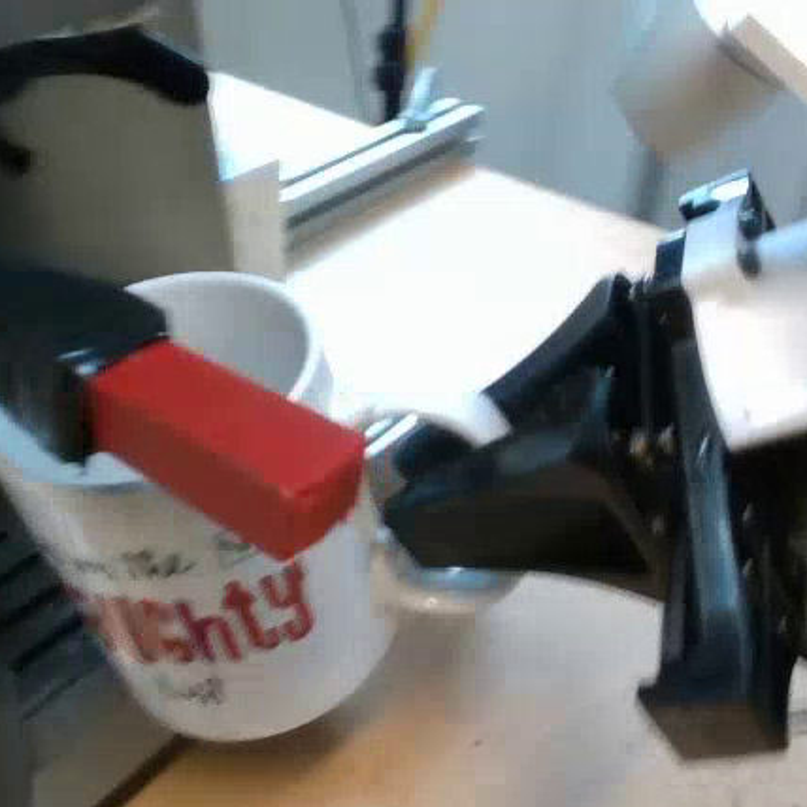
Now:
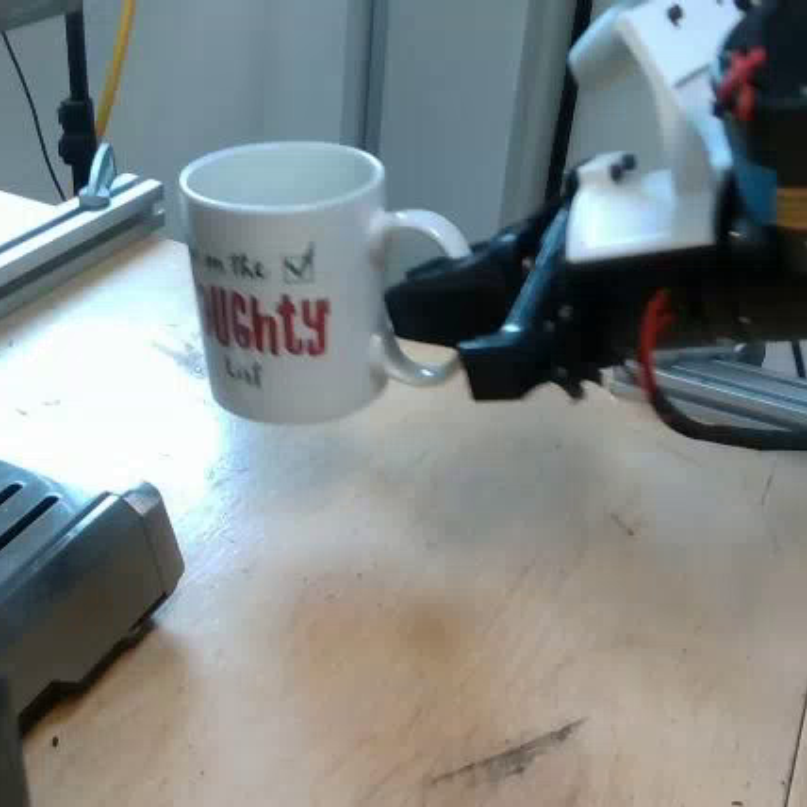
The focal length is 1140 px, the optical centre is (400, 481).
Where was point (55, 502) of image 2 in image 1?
hidden
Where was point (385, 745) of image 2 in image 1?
hidden
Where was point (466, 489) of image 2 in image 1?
hidden
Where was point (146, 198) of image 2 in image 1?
[464, 123]
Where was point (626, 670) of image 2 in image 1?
out of view
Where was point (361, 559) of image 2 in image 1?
hidden
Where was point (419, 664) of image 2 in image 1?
hidden
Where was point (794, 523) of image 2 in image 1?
out of view
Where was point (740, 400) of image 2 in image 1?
out of view
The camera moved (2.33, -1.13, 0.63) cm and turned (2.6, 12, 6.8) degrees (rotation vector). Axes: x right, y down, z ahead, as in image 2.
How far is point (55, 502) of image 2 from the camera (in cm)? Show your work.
Same point in image 1: hidden, so can't triangulate
Depth by eye ≈ 42.2 cm
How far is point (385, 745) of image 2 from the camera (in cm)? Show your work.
Same point in image 1: hidden, so can't triangulate
Depth by eye ≈ 41.3 cm
